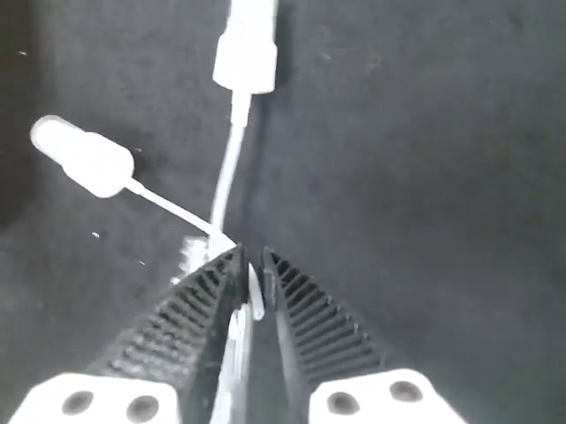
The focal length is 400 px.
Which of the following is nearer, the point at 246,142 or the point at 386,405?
the point at 386,405

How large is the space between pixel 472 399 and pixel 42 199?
212mm

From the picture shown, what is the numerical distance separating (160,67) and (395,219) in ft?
0.404

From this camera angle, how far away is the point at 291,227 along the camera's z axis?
17.5 centimetres

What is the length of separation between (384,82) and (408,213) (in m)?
0.055

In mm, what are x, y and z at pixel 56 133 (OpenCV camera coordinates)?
(-97, -32, 177)

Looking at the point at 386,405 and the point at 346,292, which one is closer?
the point at 386,405

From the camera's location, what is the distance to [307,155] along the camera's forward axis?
0.172m

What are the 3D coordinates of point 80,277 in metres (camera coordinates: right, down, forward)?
(-0.093, 0.033, 0.190)

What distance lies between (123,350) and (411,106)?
0.139m

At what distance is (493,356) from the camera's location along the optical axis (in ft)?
0.541

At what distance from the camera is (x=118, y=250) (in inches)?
7.35

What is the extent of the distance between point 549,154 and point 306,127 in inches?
3.82

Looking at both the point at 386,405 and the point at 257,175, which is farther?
the point at 257,175

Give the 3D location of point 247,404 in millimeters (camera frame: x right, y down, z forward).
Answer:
(-13, 88, 179)

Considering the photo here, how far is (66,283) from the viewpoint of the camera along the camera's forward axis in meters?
0.191

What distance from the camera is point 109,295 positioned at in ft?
0.616

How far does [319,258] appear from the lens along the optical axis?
0.173 metres

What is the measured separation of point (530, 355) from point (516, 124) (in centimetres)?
9.4

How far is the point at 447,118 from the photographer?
0.537 feet

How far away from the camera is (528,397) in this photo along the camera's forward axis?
16.4cm
